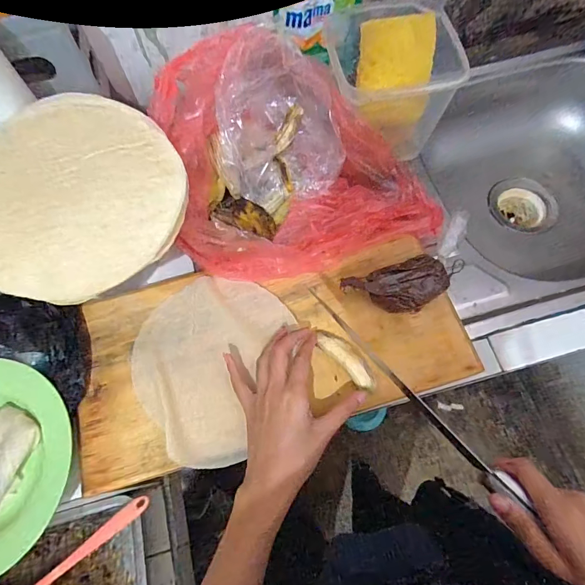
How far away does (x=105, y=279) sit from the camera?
31.8cm

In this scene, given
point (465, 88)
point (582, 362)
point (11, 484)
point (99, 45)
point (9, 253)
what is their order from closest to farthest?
1. point (9, 253)
2. point (11, 484)
3. point (99, 45)
4. point (465, 88)
5. point (582, 362)

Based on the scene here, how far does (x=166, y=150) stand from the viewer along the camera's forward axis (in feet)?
1.169

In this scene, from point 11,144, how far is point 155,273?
7.27 inches

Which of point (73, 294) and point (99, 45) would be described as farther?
point (99, 45)

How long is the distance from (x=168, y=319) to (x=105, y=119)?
202mm

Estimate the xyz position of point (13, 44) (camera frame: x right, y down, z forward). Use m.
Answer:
(-0.267, -0.237, 0.369)

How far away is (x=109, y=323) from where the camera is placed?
417mm

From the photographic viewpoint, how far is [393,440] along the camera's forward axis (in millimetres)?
368

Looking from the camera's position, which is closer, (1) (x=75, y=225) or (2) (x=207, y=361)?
(1) (x=75, y=225)

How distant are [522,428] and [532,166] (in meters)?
0.848

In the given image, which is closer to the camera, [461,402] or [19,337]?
[19,337]

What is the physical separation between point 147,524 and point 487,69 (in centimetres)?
94.8

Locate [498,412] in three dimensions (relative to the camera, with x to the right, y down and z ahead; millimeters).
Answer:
(654, 381, 1225)

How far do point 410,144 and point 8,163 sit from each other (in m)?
0.410

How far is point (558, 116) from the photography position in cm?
67.5

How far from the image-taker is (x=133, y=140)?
35.6 cm

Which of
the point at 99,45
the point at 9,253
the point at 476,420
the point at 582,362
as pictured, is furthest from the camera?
the point at 476,420

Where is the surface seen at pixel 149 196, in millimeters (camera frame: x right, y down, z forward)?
(-125, -84, 337)

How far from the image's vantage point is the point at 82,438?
37.0cm

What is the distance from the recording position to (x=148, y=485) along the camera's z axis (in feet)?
1.892

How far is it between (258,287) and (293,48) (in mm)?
230

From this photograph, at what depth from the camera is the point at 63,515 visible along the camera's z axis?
503 millimetres
